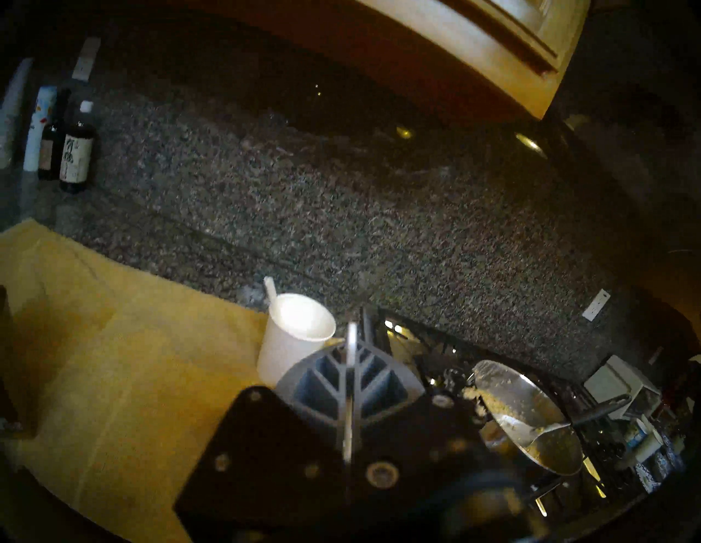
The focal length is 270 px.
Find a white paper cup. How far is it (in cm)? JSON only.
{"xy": [294, 341], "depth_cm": 29.4}
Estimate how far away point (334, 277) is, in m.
0.677
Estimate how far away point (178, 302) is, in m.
0.387
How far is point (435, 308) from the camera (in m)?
0.735
